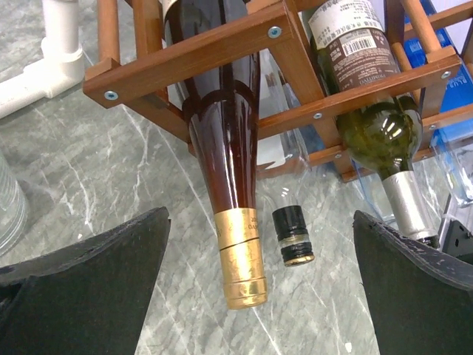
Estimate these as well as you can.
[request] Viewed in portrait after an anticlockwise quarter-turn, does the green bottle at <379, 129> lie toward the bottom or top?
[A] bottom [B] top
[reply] [B] top
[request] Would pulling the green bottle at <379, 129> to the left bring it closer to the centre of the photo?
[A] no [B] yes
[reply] [B] yes
